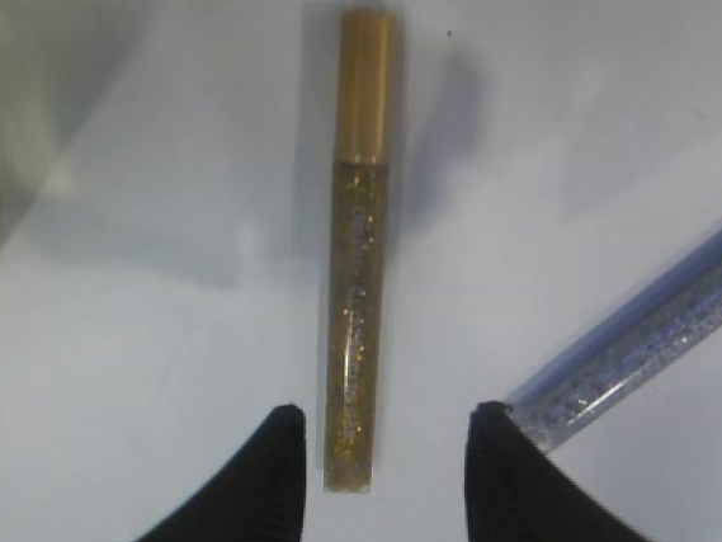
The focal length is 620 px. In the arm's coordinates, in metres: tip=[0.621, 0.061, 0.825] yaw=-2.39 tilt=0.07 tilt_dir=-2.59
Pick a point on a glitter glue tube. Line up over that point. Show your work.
Glitter glue tube: pixel (368, 31)
Going straight down, the gripper lands at: (374, 341)
Gap right in the image: about -0.002 m
Gap up in the image: about 0.074 m
Image right, in the arm's axes = (cos(yaw), sin(yaw)) = (cos(-2.39), sin(-2.39)) = (-0.731, -0.683)
Image up, in the arm's axes = (-sin(yaw), cos(yaw)) = (0.683, -0.731)
Move = gap right * image right + gap up * image up = -0.002 * (-0.731, -0.683) + 0.074 * (0.683, -0.731) = (0.052, -0.053) m
Target = tip + move = (0.621, 0.061) + (0.052, -0.053) = (0.673, 0.008) m
Length of the move = sqrt(0.052^2 + (-0.053)^2) = 0.074 m
Already lined up (within 0.02 m)? 0.074 >= 0.02, so no
